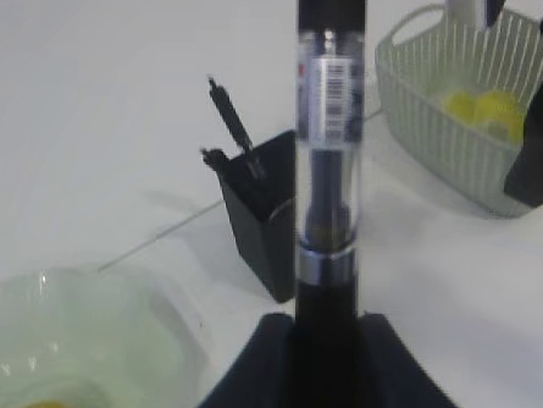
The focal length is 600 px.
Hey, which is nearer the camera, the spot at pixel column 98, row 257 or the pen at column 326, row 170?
the pen at column 326, row 170

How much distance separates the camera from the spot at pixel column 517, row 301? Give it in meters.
around 0.475 m

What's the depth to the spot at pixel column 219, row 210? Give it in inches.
around 23.2 in

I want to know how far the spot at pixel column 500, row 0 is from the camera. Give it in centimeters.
around 25.4 cm

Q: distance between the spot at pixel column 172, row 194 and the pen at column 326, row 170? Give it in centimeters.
around 52.5 cm

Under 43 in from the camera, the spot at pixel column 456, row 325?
yes

